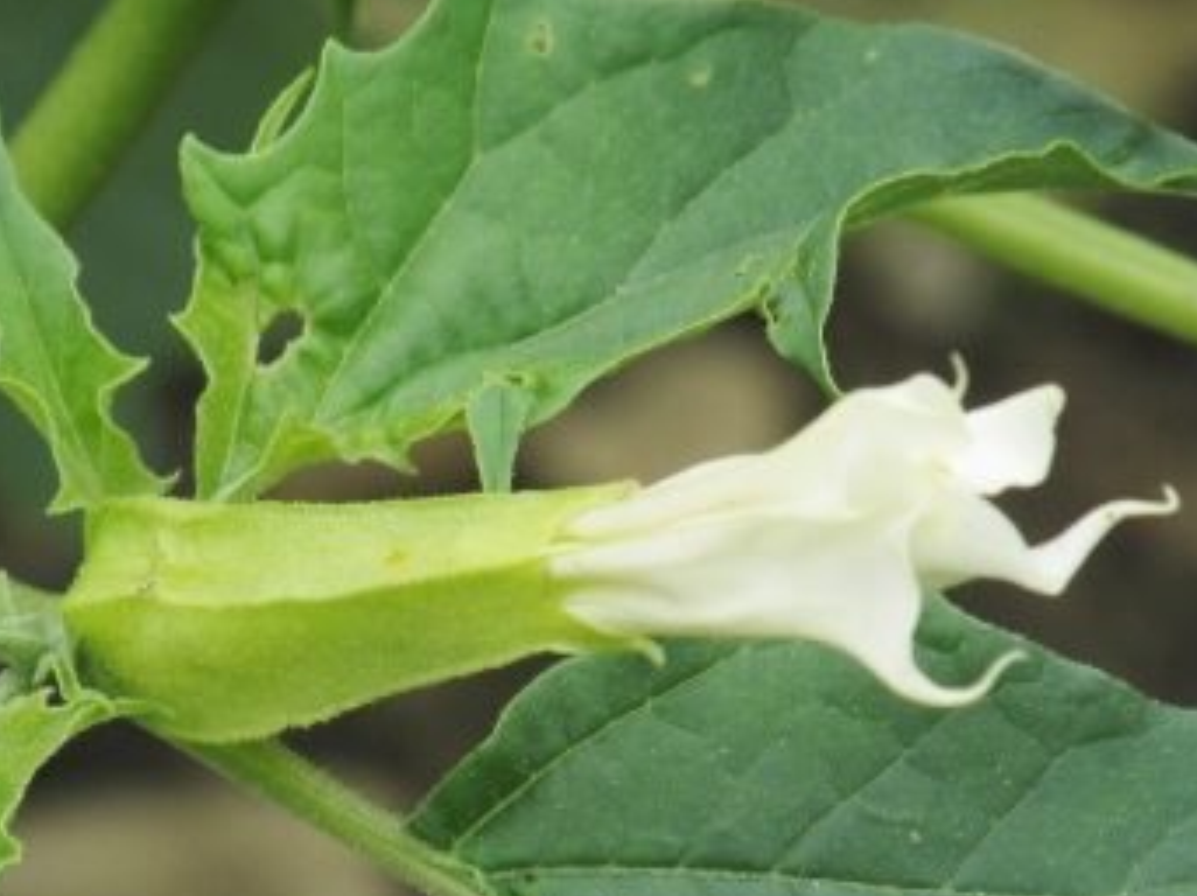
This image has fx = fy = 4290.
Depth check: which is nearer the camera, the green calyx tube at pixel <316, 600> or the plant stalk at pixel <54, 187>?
The green calyx tube
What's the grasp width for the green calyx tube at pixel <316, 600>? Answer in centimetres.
1.4 cm
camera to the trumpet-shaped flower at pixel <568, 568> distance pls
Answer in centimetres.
28.1 cm
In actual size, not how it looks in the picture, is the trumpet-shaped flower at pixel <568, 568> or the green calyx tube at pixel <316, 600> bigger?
The trumpet-shaped flower
